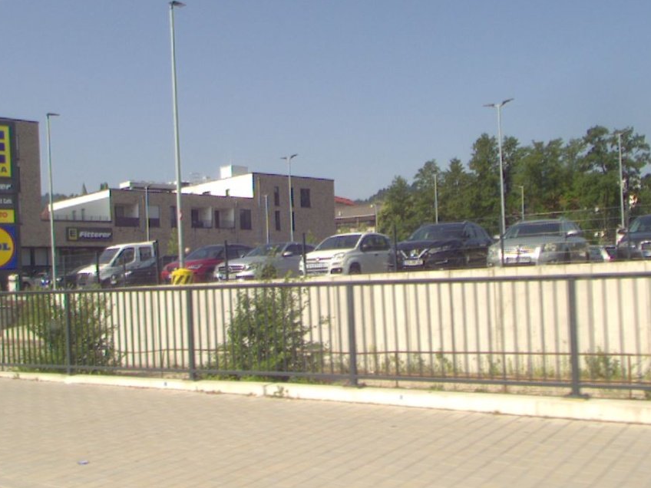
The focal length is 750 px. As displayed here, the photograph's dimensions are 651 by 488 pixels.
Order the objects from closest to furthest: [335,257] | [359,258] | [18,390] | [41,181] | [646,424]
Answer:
[646,424] < [18,390] < [335,257] < [359,258] < [41,181]

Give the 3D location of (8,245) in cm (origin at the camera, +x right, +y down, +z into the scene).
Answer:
(-1481, 9, 3440)

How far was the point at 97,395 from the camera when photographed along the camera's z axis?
9.40 meters

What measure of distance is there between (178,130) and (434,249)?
843cm

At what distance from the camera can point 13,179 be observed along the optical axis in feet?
114

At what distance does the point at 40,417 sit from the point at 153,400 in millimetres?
1377

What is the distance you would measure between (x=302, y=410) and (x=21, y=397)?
391 centimetres

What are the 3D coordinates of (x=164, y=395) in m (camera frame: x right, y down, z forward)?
(-2.01, 1.82, 9.25)

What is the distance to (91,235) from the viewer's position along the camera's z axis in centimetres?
7873

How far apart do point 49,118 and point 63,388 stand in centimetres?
2653

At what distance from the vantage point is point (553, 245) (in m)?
16.2

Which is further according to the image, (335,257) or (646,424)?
(335,257)

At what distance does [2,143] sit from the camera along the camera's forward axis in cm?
3460

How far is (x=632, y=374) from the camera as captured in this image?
12146 mm

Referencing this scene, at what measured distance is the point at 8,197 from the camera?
113 ft

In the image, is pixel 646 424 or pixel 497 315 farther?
pixel 497 315

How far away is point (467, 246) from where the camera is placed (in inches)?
664

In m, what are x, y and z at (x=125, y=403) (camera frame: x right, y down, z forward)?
(-2.38, 1.82, 8.76)

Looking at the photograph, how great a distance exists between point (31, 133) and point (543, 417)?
248ft

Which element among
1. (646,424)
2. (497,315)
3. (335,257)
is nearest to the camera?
(646,424)

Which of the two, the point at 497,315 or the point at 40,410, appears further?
the point at 497,315

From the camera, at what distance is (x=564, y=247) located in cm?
1589

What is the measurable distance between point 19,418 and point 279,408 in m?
2.82
